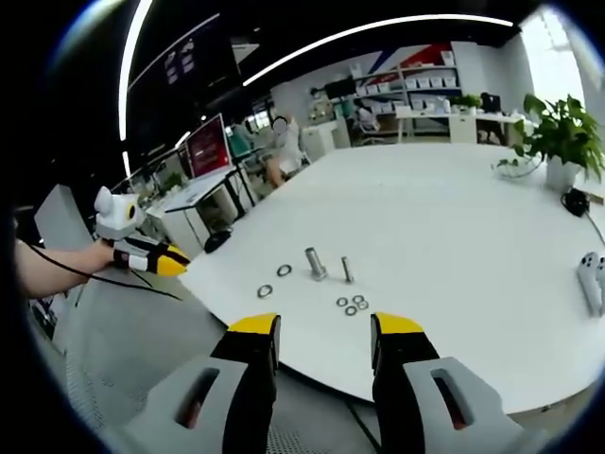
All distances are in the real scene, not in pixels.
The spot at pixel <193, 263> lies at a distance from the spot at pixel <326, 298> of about 19 in.
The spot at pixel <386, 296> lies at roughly 12 in from the camera.
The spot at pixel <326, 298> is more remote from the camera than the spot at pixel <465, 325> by 5 in.
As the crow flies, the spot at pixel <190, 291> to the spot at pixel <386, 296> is 19 in.
